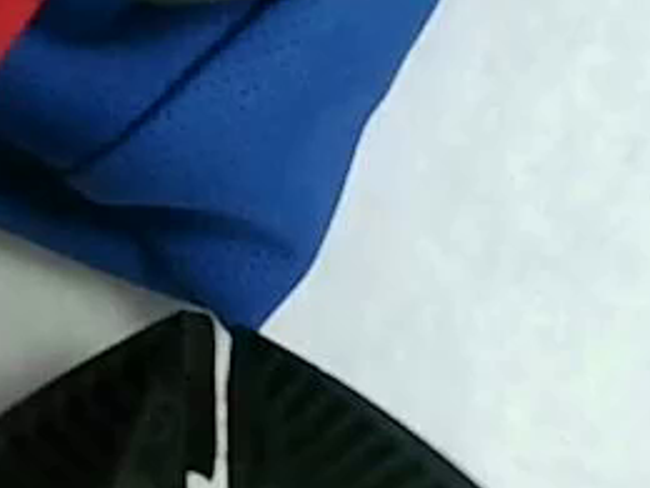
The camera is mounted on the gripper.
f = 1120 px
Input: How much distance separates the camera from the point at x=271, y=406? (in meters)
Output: From the lens, the point at x=271, y=406 is about 0.114 m away.
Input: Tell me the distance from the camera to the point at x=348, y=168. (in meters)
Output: Relative to the camera, the point at x=348, y=168 sits at a depth of 0.131 m.
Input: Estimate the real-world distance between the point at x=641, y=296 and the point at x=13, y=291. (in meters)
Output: Going straight from the point at x=641, y=296 to the point at x=13, y=291 covers 0.079 m.
